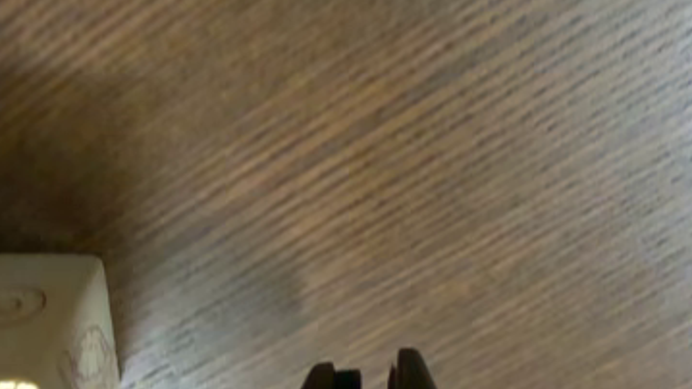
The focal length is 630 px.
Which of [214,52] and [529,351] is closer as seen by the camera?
[214,52]

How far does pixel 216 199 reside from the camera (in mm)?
102

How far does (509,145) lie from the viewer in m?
0.101

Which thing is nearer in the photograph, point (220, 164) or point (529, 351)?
point (220, 164)

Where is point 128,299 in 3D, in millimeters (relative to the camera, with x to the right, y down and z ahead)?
(-38, 18, 109)

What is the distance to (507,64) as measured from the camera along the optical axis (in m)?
0.095

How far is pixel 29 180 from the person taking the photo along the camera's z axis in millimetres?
98

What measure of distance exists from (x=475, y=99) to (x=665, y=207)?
0.041 meters

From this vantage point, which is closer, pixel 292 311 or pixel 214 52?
pixel 214 52

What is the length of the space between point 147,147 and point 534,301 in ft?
0.240

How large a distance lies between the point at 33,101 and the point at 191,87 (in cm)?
2.4

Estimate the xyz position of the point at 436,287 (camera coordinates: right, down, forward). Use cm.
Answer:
(1.6, 1.7, 11.2)

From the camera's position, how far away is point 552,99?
98mm

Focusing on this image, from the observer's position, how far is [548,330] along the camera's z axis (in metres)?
0.119

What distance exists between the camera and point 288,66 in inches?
3.67

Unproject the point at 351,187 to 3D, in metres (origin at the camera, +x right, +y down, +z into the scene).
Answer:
(0.001, -0.001, 0.103)

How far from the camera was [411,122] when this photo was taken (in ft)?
0.323

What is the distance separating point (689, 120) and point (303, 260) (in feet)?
0.224

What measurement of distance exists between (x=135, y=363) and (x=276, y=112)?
2.16 inches

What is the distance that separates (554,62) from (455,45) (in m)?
0.016

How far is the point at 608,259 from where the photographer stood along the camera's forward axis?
0.112 meters
